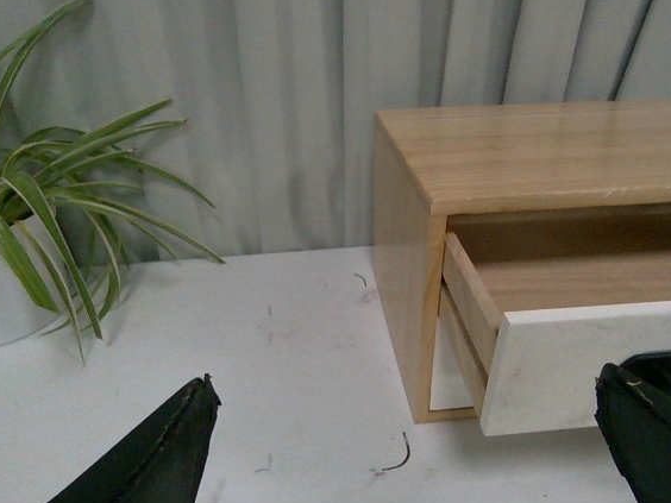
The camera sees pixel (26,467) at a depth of 38 cm.
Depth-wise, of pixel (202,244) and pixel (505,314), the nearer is pixel (505,314).
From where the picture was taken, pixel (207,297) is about 58 cm away.
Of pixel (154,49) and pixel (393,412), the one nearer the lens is pixel (393,412).
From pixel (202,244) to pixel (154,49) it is 25 cm.
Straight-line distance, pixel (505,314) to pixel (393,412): 23 cm.
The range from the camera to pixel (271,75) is 55 cm.
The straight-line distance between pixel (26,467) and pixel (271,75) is 45 cm.
